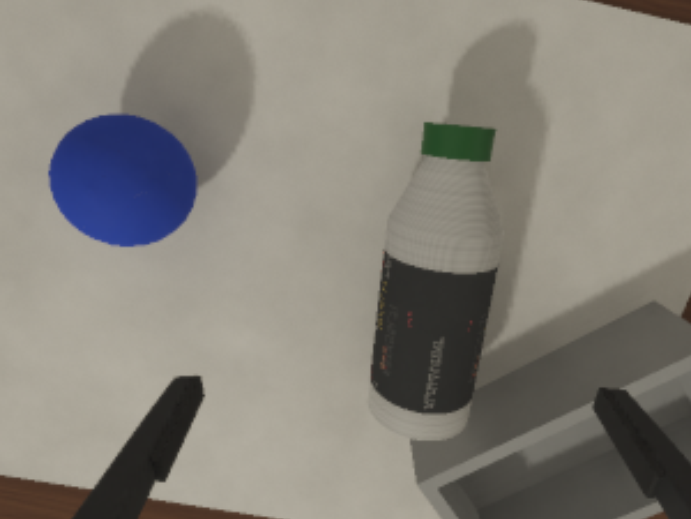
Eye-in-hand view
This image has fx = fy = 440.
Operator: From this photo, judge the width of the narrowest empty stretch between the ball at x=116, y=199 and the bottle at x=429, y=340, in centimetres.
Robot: About 8.7 cm
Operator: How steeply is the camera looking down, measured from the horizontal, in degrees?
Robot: About 71 degrees
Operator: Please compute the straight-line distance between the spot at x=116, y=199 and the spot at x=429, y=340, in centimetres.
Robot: About 13.8 cm
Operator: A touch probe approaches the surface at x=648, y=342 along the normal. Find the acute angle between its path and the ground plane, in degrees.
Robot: About 0 degrees
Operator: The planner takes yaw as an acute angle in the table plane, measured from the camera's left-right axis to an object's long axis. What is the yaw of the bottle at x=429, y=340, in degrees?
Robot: About 86 degrees
